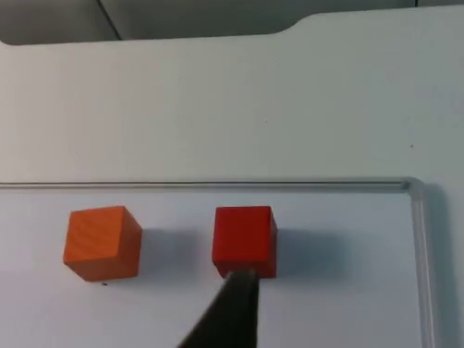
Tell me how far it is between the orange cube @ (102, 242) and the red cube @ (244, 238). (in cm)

12.4 cm

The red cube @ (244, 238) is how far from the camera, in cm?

47.4 cm

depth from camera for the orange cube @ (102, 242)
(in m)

0.488 m

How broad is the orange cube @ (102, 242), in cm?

6.9 cm

